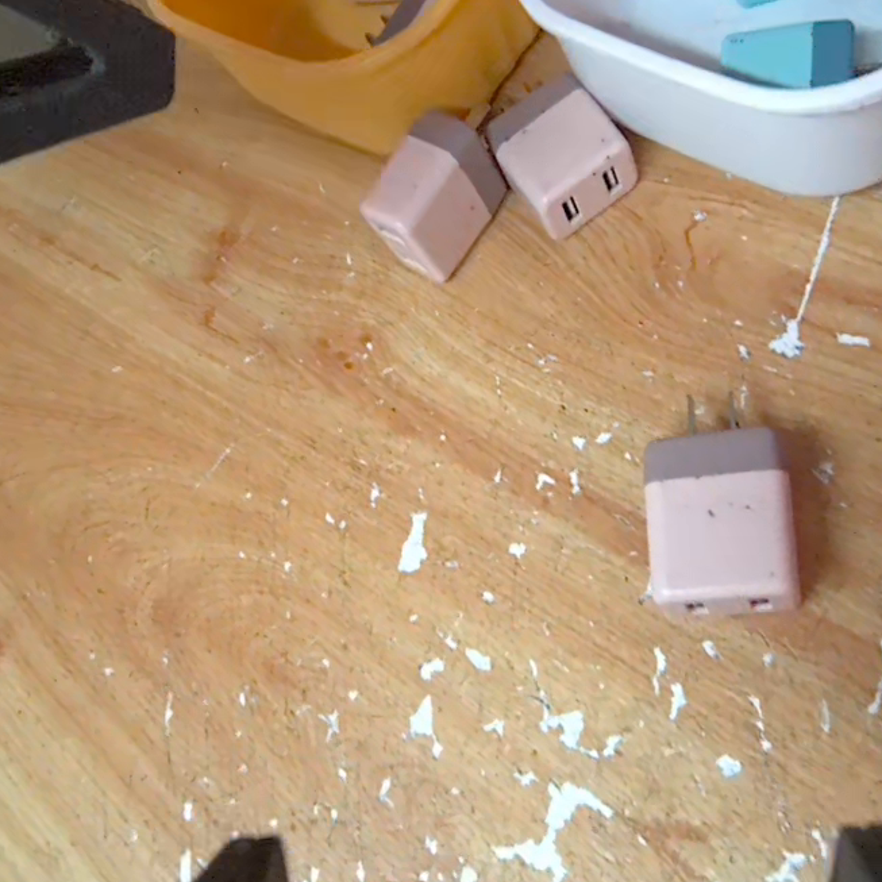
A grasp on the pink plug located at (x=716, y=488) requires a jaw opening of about 0.040 m.
